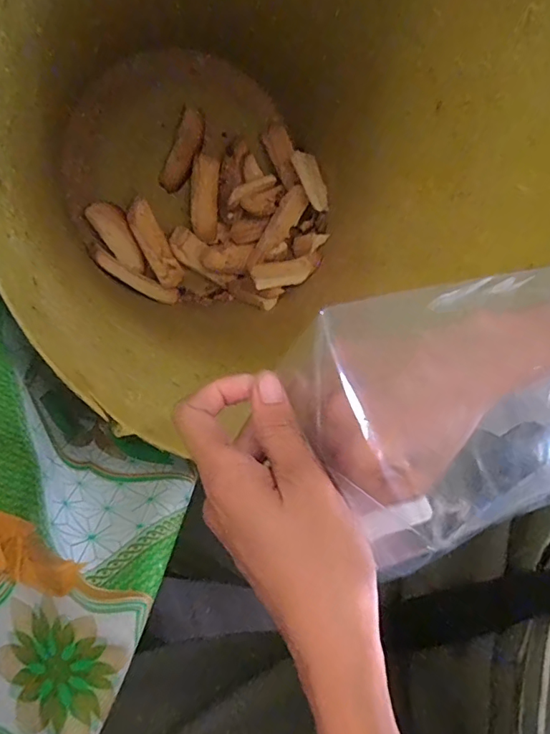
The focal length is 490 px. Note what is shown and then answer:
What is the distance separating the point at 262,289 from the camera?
70.3 cm

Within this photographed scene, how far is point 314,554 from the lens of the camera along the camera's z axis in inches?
7.38

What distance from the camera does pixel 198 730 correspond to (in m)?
0.284

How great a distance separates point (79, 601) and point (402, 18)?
532mm

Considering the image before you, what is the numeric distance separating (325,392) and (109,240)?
608mm

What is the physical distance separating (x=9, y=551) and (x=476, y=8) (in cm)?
50.3

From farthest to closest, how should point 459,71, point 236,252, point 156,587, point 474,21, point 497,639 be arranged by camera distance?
point 236,252 > point 459,71 > point 474,21 > point 497,639 > point 156,587

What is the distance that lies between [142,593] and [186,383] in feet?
0.788

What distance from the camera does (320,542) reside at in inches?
7.48

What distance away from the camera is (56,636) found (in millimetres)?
198

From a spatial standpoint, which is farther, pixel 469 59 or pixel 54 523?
pixel 469 59

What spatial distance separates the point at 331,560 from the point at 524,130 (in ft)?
1.341

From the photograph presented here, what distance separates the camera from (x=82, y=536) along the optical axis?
0.258 m

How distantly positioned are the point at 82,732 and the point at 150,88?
73.6cm

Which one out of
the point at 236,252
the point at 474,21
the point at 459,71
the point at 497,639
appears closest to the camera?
the point at 497,639

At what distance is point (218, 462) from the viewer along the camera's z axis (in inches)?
8.02

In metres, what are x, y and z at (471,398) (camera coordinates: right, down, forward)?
(0.097, 0.016, 0.240)

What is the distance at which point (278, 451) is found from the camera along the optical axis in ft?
0.698

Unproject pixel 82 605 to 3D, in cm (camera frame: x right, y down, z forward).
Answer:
(-8.7, 10.8, 22.1)

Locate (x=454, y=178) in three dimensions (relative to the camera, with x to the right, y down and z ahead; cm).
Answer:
(18.7, -19.7, 50.7)

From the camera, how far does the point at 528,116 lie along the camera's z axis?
1.349ft

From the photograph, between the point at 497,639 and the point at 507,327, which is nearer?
the point at 507,327

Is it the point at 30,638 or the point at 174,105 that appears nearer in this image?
the point at 30,638
